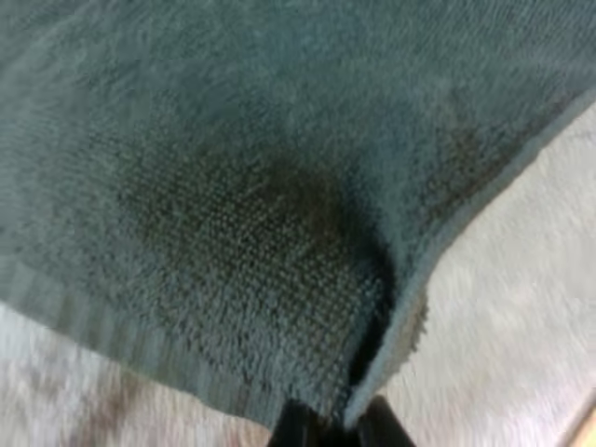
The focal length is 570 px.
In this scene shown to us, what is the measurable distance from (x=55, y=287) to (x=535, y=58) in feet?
0.44

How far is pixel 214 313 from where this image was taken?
0.13 metres

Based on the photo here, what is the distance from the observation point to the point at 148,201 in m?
0.14

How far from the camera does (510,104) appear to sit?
0.14 m

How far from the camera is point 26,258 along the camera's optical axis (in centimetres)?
13.9

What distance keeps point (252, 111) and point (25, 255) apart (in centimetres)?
6.6

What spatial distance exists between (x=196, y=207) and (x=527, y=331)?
0.14m

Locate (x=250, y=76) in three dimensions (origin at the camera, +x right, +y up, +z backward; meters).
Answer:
(-0.015, 0.040, -0.146)

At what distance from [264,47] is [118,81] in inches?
1.48

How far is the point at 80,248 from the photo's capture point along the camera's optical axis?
0.14m

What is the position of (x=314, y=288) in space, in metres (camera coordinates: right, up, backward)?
(0.001, -0.012, -0.128)

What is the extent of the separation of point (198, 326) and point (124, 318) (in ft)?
0.06

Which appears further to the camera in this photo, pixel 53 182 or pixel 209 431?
pixel 209 431

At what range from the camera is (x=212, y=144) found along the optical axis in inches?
5.48

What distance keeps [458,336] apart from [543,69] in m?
0.10

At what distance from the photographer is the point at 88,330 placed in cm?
13.5

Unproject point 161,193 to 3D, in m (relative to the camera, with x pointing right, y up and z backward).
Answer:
(-0.035, 0.010, -0.135)

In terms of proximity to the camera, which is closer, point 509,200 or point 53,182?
point 53,182

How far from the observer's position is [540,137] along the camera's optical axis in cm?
14.5

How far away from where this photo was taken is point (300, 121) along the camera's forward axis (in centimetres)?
14.5
